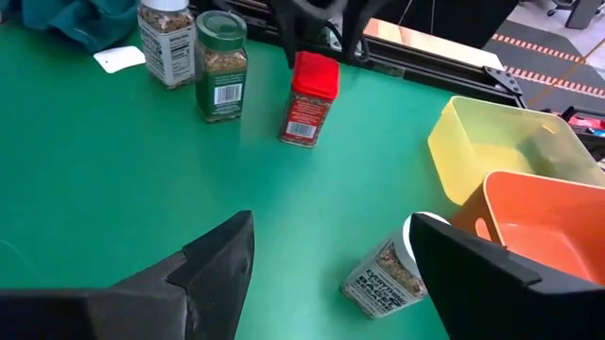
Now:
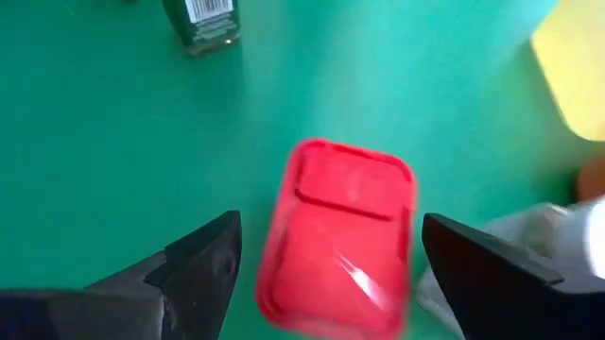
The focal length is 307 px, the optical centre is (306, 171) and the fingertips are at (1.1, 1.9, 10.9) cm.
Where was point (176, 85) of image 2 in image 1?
[195, 140]
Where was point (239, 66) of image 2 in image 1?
[237, 133]
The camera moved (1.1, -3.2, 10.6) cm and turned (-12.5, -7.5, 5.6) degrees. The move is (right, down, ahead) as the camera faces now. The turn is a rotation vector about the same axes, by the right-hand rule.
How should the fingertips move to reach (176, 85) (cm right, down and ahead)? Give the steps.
Same point in image 1: (195, 140)
Lens distortion: small
Without the rotation = (195, 140) rotated by (12.5, 7.5, -5.6) degrees = (229, 82)
Parallax in x = 229 − 176 = 53 px
Pixels from centre = 229 − 306 = -77 px
Depth = (focal length × move right − pixels from centre × move ahead) ÷ parallax = (307 × 1.1 − (-77) × 10.6) ÷ 53 = (337.7 − (-816.2)) ÷ 53 = 1153.9 ÷ 53 = 21.8 cm
Right of the camera = (x − centre x) × depth ÷ focal length = (176 − 306) × 21.8 ÷ 307 = -9.2 cm
Down from the camera = (y − centre y) × depth ÷ focal length = (85 − 171) × 21.8 ÷ 307 = -6.1 cm
From the fingertips = (right, down, depth) − fingertips = (-9.2, -6.1, 21.8) − (1.1, 1.9, 10.9) = (-10.3, -8.0, 10.9) cm
Would the fingertips close on that exact spot? no
